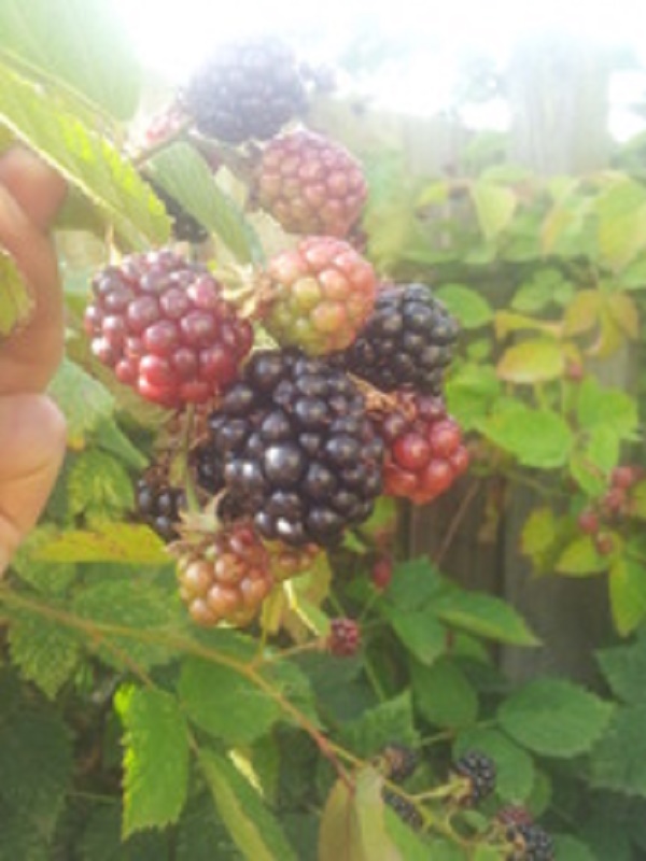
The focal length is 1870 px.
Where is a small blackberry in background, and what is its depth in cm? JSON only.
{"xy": [404, 341], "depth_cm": 27.7}
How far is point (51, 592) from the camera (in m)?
0.404
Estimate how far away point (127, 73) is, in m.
0.267
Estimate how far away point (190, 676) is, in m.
0.401
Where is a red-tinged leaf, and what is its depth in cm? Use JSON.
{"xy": [106, 546], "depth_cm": 32.7}
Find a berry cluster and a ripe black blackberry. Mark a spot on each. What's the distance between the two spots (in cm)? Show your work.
Berry cluster: pixel (165, 329), depth ≈ 26.2 cm
Ripe black blackberry: pixel (297, 449), depth ≈ 27.5 cm
Offset in the image plane ≈ 2.5 cm
Depth offset = 27.5 - 26.2 = 1.3 cm
Distance = sqrt(offset in the image plane^2 + depth offset^2) = sqrt(2.5^2 + 1.3^2) = 2.8 cm
